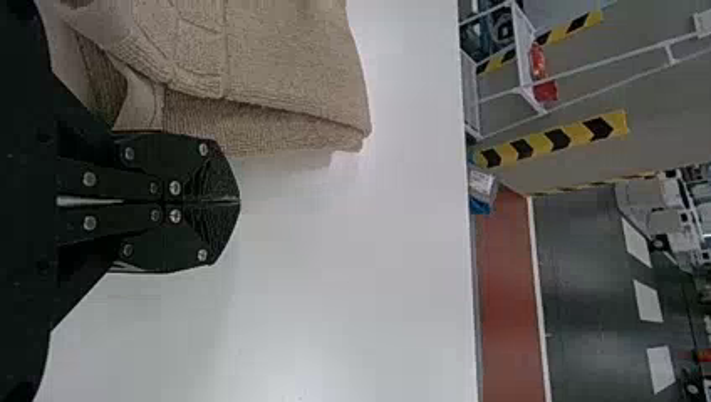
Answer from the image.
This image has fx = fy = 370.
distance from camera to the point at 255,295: 23.3 cm
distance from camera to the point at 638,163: 211.1 cm
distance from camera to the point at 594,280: 377.6 cm
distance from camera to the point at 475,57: 250.7 cm
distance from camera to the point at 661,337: 595.3 cm
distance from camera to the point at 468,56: 251.7 cm
